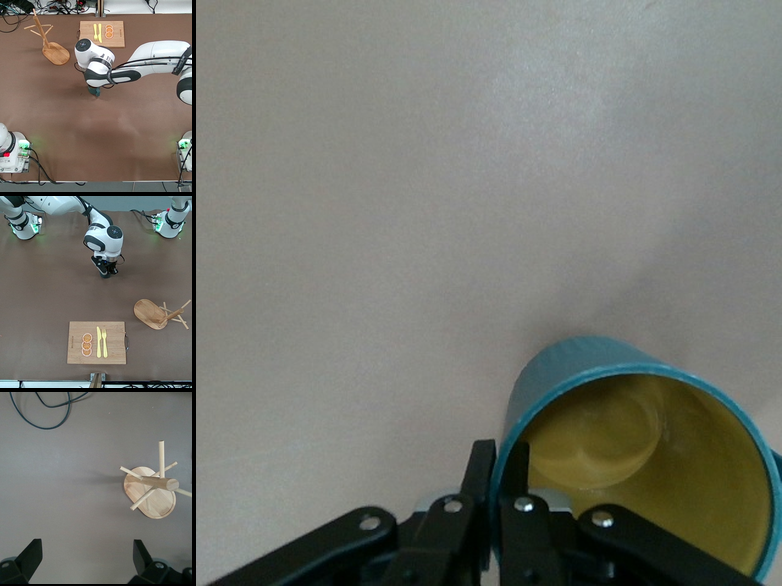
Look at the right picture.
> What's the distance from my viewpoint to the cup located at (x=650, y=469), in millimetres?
200
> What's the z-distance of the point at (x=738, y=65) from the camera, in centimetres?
21.2
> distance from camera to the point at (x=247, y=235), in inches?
9.5
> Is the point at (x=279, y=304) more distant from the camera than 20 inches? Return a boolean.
false
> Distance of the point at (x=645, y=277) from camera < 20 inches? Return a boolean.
true
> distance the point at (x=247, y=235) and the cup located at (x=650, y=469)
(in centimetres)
21.9
